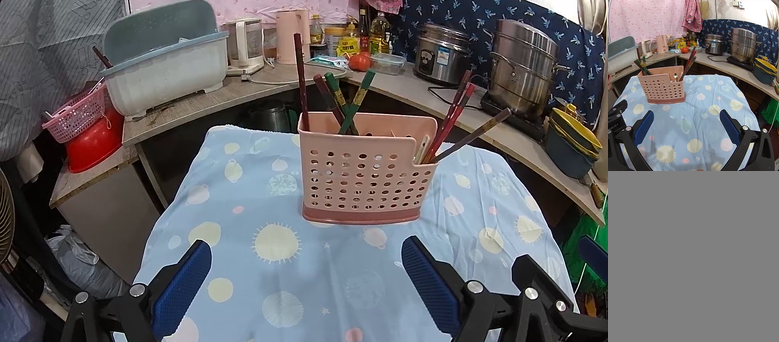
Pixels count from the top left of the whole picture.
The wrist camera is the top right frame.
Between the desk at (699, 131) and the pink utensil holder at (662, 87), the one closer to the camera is the desk.
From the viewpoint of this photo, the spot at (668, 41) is 1051 mm away.
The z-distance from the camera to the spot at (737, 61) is 674 mm.
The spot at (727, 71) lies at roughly 576 mm from the camera.
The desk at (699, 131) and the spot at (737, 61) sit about 707 mm from each other.
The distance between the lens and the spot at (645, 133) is 65 mm.
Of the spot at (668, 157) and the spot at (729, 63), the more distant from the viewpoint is the spot at (729, 63).
